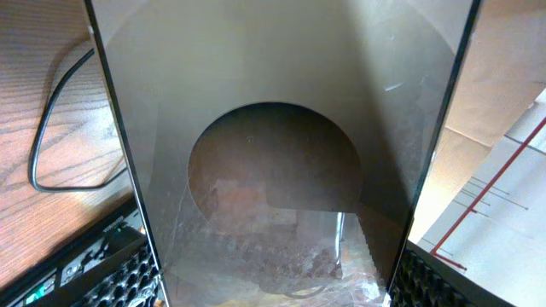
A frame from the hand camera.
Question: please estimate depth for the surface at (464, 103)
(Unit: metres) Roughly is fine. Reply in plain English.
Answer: The depth of the surface at (464, 103) is 0.78 metres.

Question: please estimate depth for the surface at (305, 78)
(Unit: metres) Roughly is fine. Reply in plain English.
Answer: The depth of the surface at (305, 78) is 0.06 metres.

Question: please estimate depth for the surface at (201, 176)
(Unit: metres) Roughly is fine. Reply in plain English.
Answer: The depth of the surface at (201, 176) is 0.07 metres.

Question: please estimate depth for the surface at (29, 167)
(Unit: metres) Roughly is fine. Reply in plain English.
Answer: The depth of the surface at (29, 167) is 0.28 metres.

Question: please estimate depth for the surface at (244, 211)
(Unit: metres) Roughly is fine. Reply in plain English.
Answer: The depth of the surface at (244, 211) is 0.08 metres.

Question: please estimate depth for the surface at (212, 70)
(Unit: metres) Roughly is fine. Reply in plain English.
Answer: The depth of the surface at (212, 70) is 0.06 metres.

